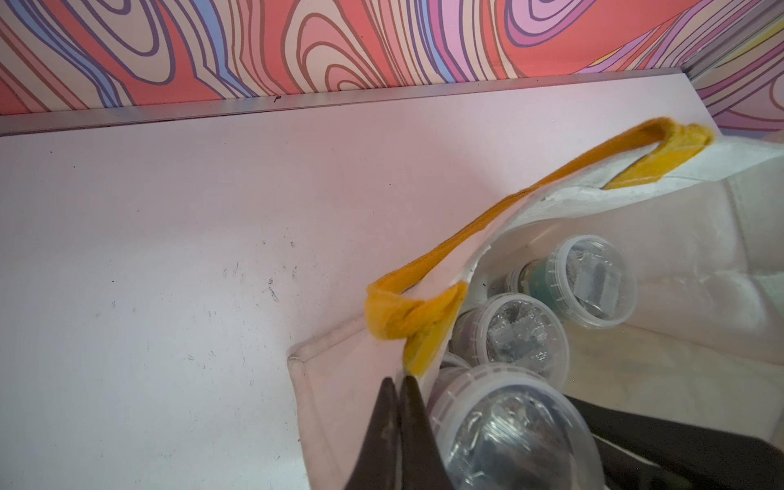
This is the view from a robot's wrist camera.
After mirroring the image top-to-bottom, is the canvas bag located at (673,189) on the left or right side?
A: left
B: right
B
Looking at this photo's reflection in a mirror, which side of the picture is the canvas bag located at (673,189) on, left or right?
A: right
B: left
B
